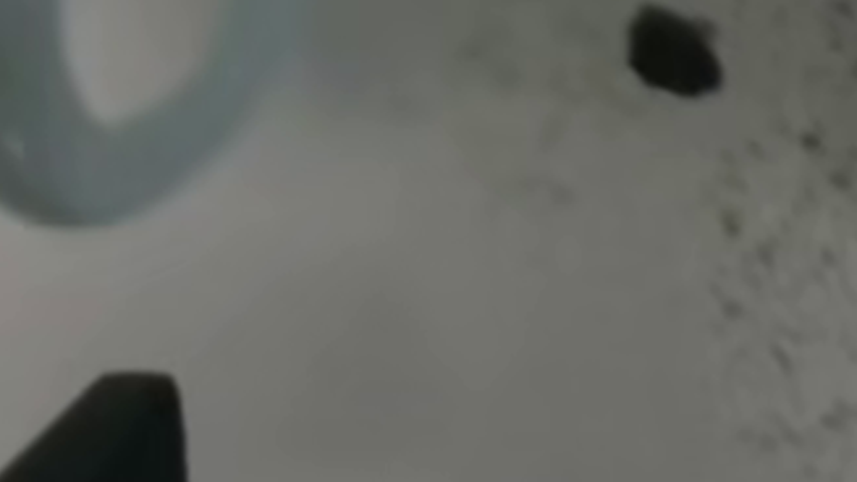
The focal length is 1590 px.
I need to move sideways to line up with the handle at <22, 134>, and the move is 62mm to the left.
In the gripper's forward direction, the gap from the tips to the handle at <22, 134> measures 60mm.
